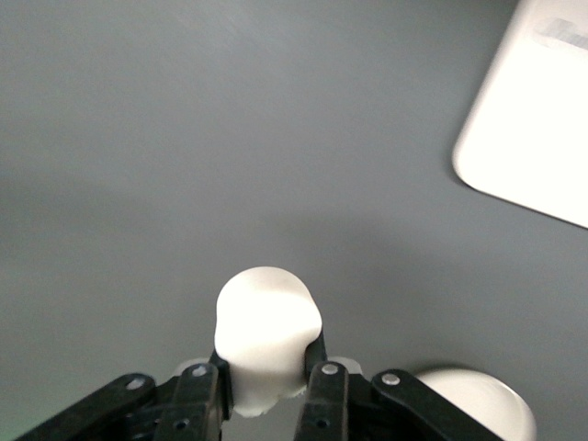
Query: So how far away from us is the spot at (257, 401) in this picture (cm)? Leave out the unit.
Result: 13.3
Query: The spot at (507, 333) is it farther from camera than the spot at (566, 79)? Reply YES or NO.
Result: YES
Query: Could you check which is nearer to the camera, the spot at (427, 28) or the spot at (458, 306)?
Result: spot at (427, 28)
